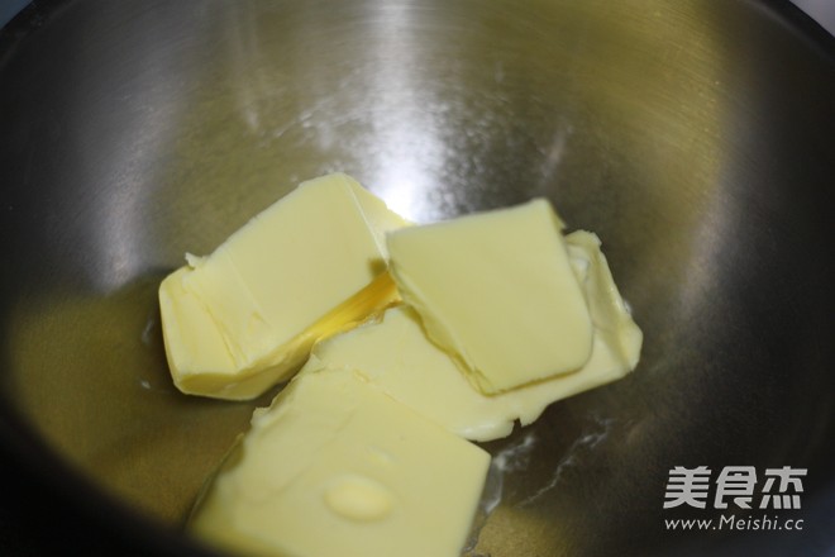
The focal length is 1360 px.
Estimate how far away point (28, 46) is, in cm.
28.5
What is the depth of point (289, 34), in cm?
32.8
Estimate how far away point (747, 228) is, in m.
0.321
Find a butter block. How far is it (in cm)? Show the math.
Pixel: (447, 384)
Edge pixels: (300, 374), (639, 331)
Apparent size = √((639 − 300)² + (374 − 331)²) = 342 px
Physical size ≈ 7.5 cm
Depth = focal length × physical size ÷ apparent size = 1360 × 7.5 ÷ 342 = 29.8 cm
